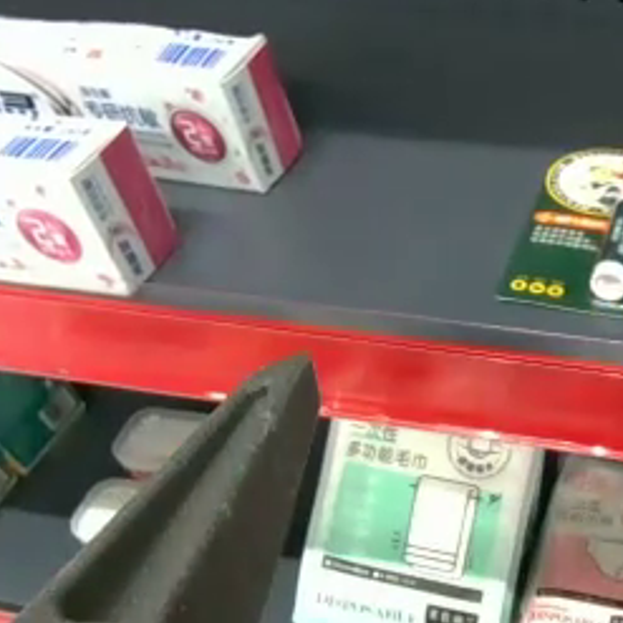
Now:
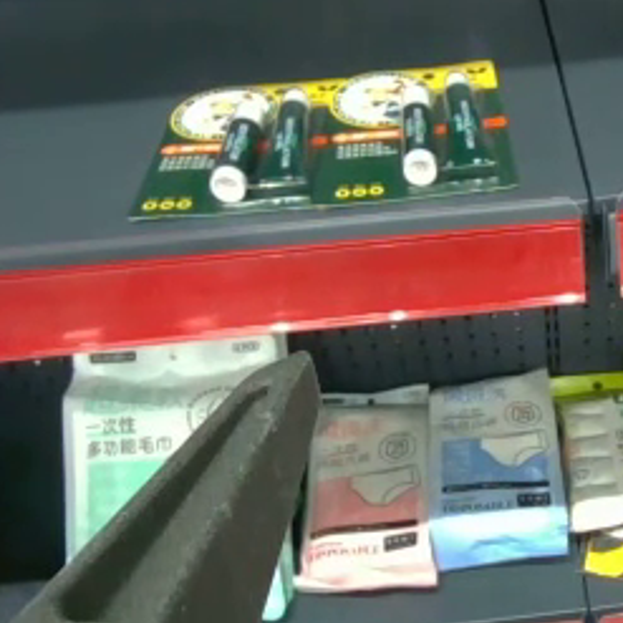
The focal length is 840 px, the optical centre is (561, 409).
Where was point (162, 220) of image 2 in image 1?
[532, 307]
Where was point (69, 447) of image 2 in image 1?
[332, 441]
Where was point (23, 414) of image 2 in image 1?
hidden
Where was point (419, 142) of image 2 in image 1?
out of view
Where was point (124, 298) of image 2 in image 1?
[475, 386]
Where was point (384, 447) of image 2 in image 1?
out of view
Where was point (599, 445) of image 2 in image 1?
out of view
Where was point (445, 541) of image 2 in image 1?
out of view
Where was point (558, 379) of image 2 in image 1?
out of view
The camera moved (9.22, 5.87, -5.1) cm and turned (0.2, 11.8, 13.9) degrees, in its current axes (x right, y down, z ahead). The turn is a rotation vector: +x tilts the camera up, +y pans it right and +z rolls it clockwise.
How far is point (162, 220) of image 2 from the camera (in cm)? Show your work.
Same point in image 1: (532, 307)
Lens distortion: small
Corrected for the turn = (532, 307) rotated by (-0.2, -11.8, -13.9) degrees = (332, 338)
Shift in x = 332 - 162 = 170 px
Pixels from centre = 332 - 561 = -229 px
Depth = (focal length × move right - pixels from centre × move ahead) / shift = (840 × 9.22 - (-229) × (-5.1)) / 170 = (7744.8 - 1167.9) / 170 = 6576.9 / 170 = 38.7 cm
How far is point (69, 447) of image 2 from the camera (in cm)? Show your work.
Same point in image 1: (332, 441)
Lens distortion: small
Corrected for the turn = (332, 441) rotated by (-0.2, -11.8, -13.9) degrees = (150, 527)
Shift in x = 150 - 69 = 81 px
Pixels from centre = 150 - 561 = -411 px
Depth = (focal length × move right - pixels from centre × move ahead) / shift = (840 × 9.22 - (-411) × (-5.1)) / 81 = (7744.8 - 2096.1) / 81 = 5648.7 / 81 = 69.7 cm
